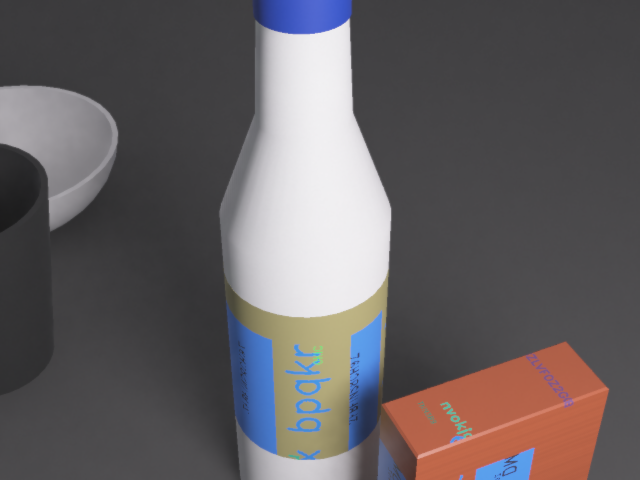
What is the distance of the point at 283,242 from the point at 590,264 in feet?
0.874

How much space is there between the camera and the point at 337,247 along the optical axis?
0.343 metres

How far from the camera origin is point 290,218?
0.339 metres

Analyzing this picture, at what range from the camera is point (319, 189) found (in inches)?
13.21

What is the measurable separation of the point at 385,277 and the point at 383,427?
0.173 ft

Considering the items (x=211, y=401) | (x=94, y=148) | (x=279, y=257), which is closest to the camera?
(x=279, y=257)

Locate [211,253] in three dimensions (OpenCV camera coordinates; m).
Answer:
(-0.059, 0.007, 0.566)

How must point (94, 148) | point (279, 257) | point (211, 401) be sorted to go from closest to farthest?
point (279, 257) < point (211, 401) < point (94, 148)

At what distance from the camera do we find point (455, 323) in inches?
20.57

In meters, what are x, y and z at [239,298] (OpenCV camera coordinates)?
(-0.028, 0.020, 0.367)

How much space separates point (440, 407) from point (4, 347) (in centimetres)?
21.2

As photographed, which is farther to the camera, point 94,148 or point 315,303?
point 94,148

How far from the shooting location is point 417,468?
34.3cm

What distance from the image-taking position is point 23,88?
0.619 metres

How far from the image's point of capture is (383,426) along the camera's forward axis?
36.2 cm

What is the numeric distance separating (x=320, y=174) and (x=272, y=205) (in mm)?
19

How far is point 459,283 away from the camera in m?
0.546

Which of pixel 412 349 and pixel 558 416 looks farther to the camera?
pixel 412 349

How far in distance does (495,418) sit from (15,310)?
0.220m

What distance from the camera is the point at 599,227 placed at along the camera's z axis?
0.582 metres

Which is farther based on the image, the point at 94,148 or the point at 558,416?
the point at 94,148

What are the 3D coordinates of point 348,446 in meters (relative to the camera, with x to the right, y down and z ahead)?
(0.011, 0.080, 0.406)

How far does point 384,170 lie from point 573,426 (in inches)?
11.18
